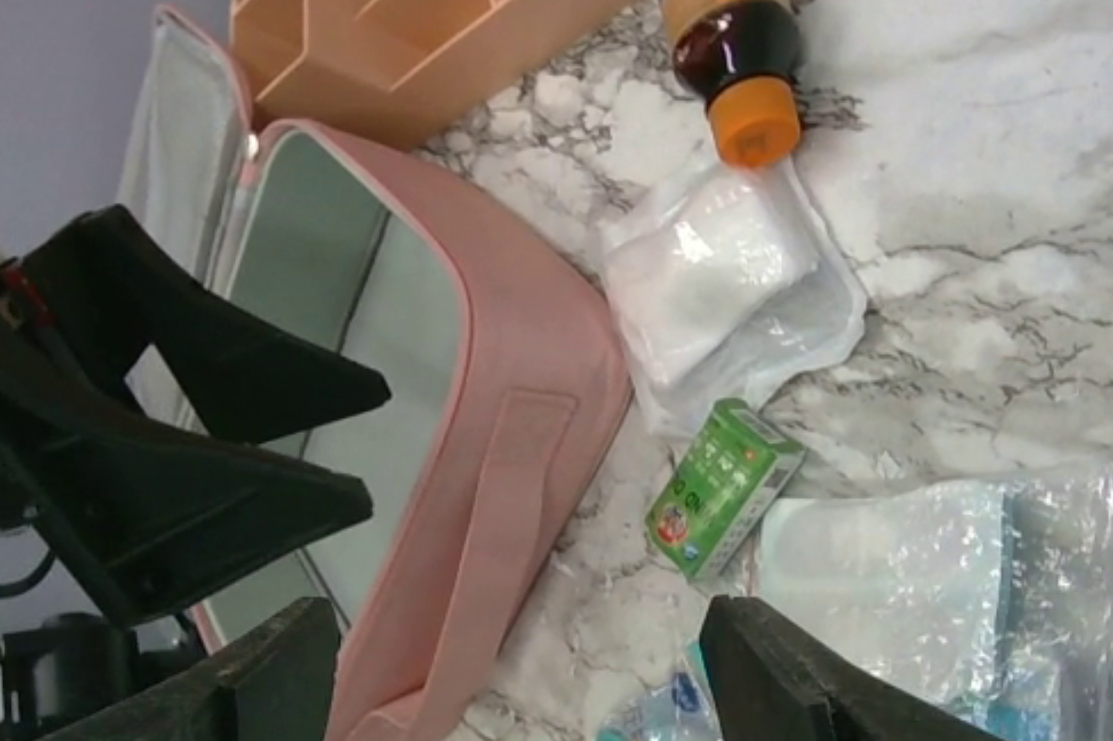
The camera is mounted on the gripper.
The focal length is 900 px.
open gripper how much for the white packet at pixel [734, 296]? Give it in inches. 3.2 inches
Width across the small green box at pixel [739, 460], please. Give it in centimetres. 3.4 centimetres
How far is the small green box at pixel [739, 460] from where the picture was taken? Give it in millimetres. 305 millimetres
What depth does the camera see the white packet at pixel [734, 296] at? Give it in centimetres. 30.4 centimetres
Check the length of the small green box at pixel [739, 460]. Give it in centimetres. 5.8 centimetres
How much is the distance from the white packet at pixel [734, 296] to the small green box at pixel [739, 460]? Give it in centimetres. 5.6 centimetres
